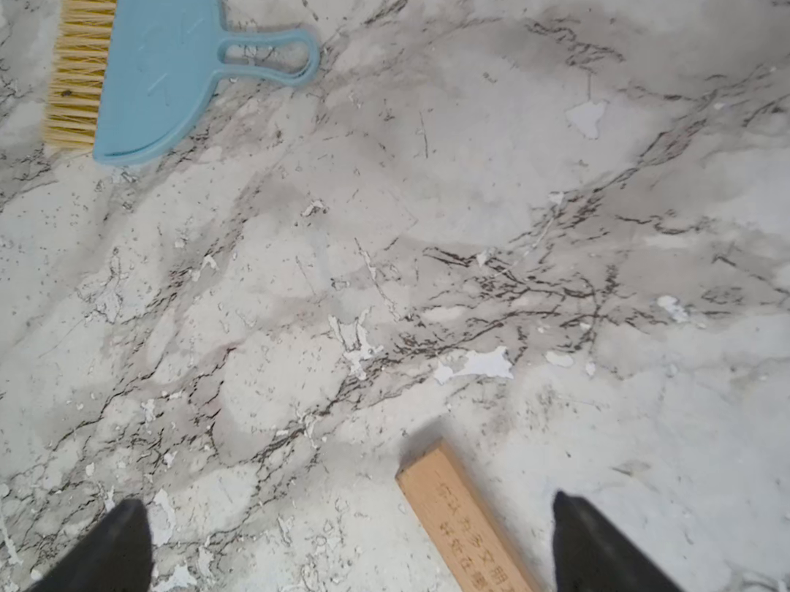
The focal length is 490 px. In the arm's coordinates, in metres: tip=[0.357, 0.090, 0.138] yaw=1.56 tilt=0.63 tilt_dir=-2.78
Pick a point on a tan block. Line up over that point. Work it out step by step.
Tan block: pixel (477, 549)
Spot straight below the gripper: (416, 406)
Gap right in the image ≈ 0.026 m
Gap up in the image ≈ -0.051 m
Image right, in the arm's axes = (cos(yaw), sin(yaw)) = (cos(1.56), sin(1.56)) = (0.011, 1.000)
Image up, in the arm's axes = (-sin(yaw), cos(yaw)) = (-1.000, 0.011)
Move = gap right · image right + gap up · image up = 0.026 · (0.011, 1.000) + (-0.051) · (-1.000, 0.011) = (0.051, 0.025) m
Target = tip + move = (0.357, 0.090) + (0.051, 0.025) = (0.408, 0.115) m
Distance to move = √(0.051² + 0.025²) = 0.057 m
Lined up to begin with (within 0.02 m)? 0.057 ≥ 0.02, so no
